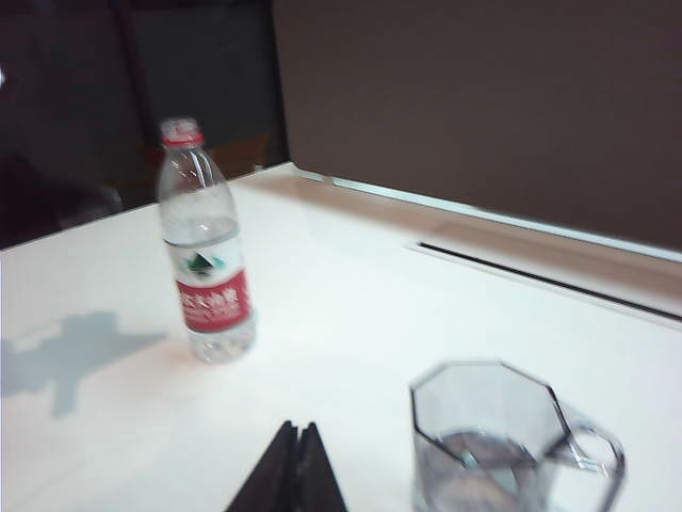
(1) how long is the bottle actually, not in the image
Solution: 22.5 cm.
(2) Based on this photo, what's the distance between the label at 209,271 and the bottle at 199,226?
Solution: 4.2 cm.
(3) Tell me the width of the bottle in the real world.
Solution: 6.0 cm.
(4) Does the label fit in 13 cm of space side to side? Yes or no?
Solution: Yes.
